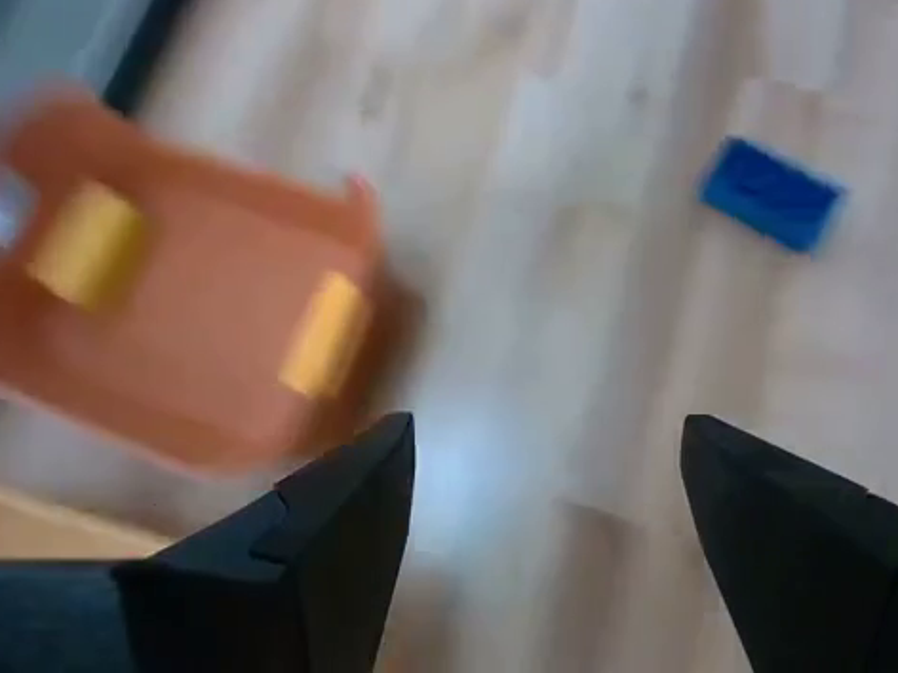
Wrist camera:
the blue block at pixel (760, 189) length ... 0.063 metres
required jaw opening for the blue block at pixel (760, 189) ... 0.037 metres
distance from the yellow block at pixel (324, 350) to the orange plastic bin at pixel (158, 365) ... 0.109 metres
